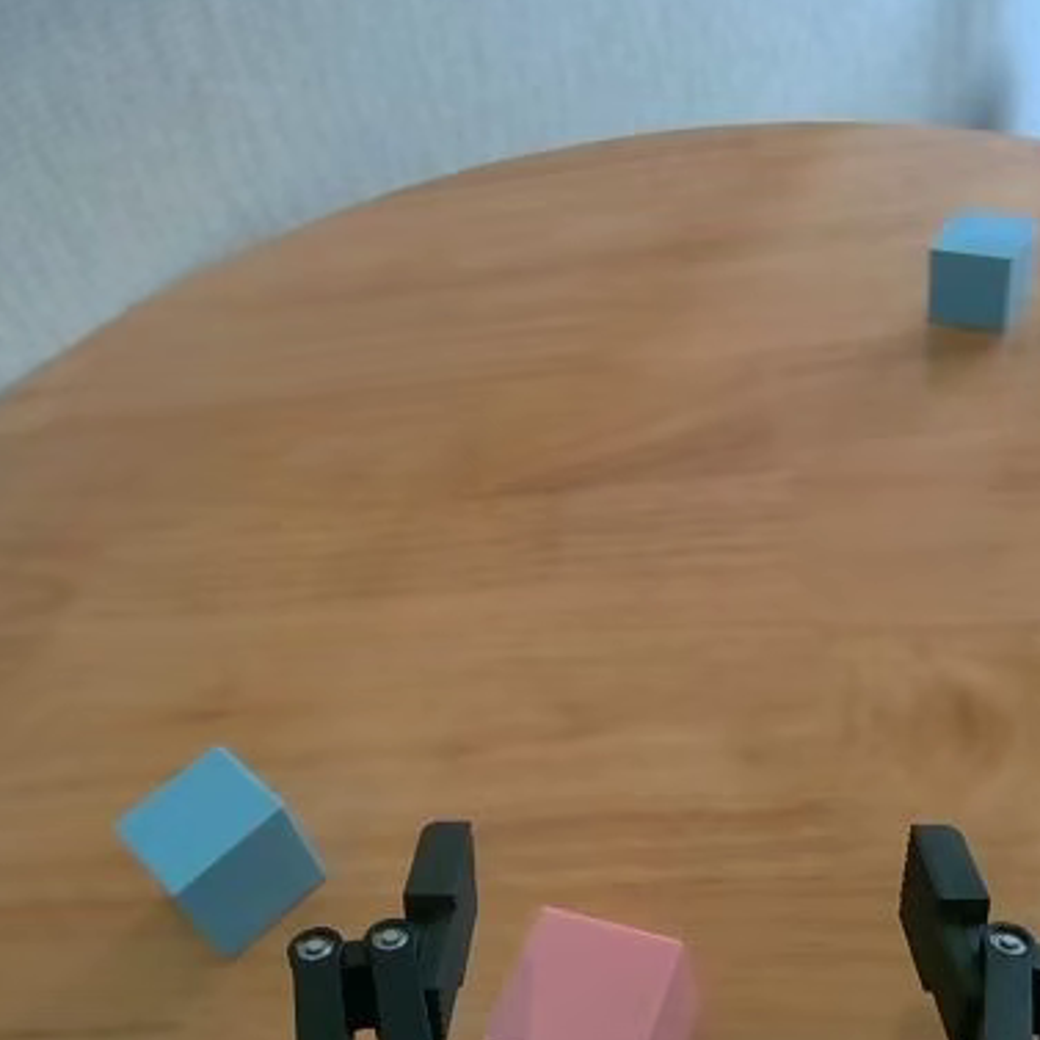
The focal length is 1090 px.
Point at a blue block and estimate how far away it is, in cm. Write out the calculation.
Pixel: (213, 831)
Edge pixels: (168, 781), (283, 915)
Size in the image = sqrt((283 - 168)^2 + (915 - 781)^2) = 177 px
Real size: about 4.2 cm
Distance = focal length * real size / size in the image = 1090 * 4.2 / 177 = 25.9 cm
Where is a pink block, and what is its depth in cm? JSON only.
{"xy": [600, 991], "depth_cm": 20.0}
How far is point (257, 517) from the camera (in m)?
0.38
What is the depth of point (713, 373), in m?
0.41
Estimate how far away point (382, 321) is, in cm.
47.9
